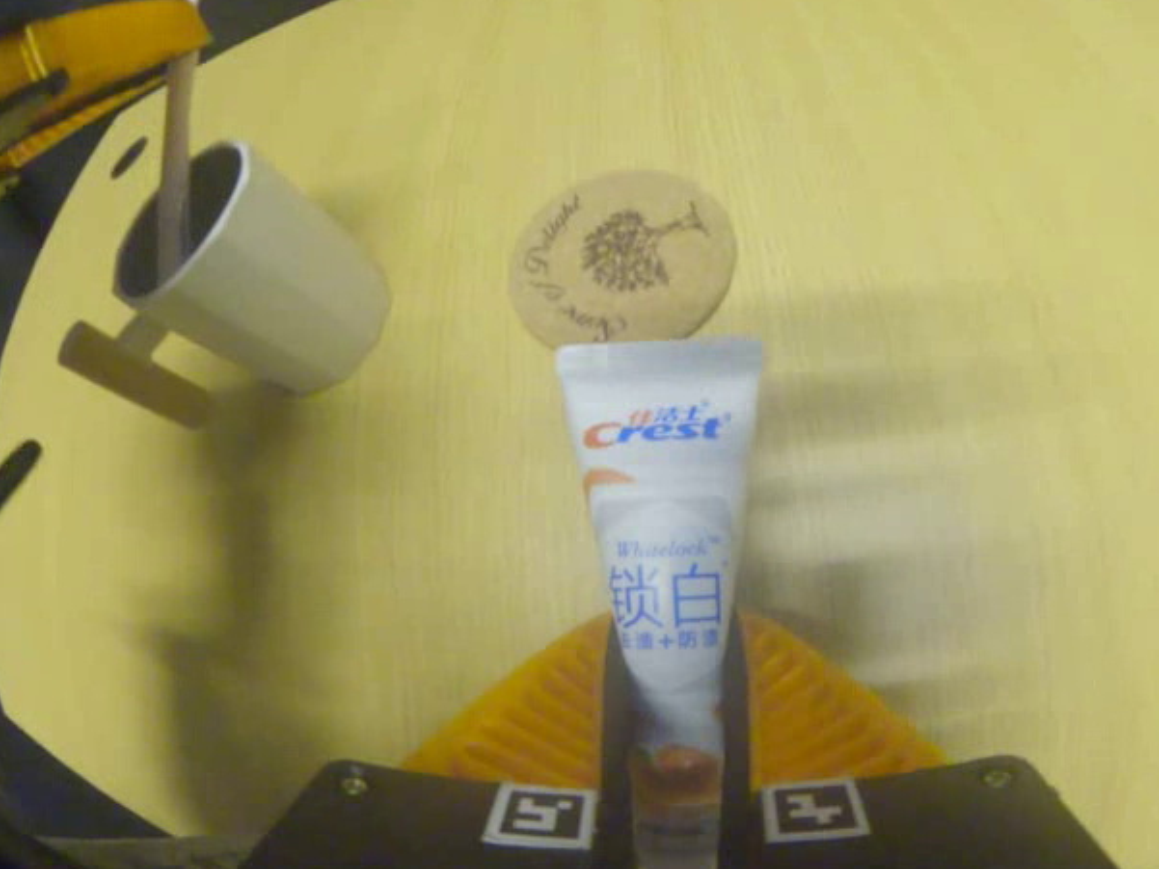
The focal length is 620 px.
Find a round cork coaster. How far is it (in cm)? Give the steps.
Pixel: (621, 257)
Edge pixels: (508, 263), (734, 250)
Apparent span = sqrt((734 - 508)**2 + (263 - 250)**2) = 226 px
Actual span ~ 9.4 cm
Distance = focal length * actual span / apparent span = 620 * 9.4 / 226 = 25.8 cm
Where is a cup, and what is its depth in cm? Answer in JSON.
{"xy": [270, 295], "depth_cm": 18.9}
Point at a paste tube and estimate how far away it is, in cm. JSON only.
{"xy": [656, 392], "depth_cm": 12.0}
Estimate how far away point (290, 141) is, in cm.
34.7
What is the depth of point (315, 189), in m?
0.31
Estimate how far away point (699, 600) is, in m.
0.12
